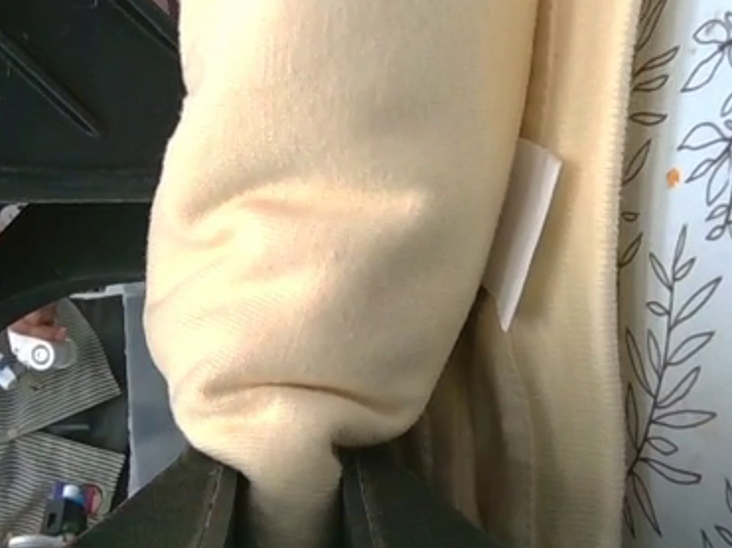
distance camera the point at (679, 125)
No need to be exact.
98 mm

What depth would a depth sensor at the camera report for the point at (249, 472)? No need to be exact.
101 mm

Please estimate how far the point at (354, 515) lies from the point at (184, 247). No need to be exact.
46 mm

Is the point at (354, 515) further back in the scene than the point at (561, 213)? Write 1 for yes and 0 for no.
0

